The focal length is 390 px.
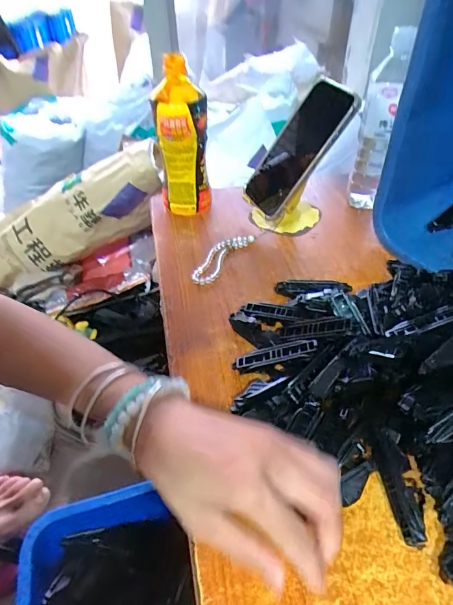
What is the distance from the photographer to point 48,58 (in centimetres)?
136.9

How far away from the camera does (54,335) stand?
309 millimetres

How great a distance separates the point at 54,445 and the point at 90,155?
33.42 inches

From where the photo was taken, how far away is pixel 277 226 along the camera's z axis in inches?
20.60

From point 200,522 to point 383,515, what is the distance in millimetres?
143

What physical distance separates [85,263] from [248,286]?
26.86 inches

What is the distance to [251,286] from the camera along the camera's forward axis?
45.9 centimetres

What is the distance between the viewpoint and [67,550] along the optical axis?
57.0 centimetres

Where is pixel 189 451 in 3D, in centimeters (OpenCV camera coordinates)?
(-2.1, 8.3, 22.1)

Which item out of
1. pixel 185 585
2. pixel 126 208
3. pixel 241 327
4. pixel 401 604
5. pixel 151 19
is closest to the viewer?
pixel 401 604

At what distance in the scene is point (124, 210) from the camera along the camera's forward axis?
777mm

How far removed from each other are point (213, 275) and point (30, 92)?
4.481 feet

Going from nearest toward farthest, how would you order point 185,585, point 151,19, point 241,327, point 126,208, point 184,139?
1. point 241,327
2. point 184,139
3. point 185,585
4. point 126,208
5. point 151,19

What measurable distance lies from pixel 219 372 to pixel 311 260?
0.668 feet

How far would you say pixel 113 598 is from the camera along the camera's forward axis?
1.787ft

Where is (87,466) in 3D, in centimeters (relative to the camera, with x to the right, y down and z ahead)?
(-31.7, 37.4, 90.0)

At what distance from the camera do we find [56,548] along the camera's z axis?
0.566m

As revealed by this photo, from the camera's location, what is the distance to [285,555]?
211 mm

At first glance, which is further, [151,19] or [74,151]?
[74,151]

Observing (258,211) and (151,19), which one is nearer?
(258,211)

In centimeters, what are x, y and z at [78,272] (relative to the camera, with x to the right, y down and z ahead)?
(-34.1, -6.9, 90.7)

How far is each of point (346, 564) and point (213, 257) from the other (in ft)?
1.111

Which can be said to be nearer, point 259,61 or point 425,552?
point 425,552
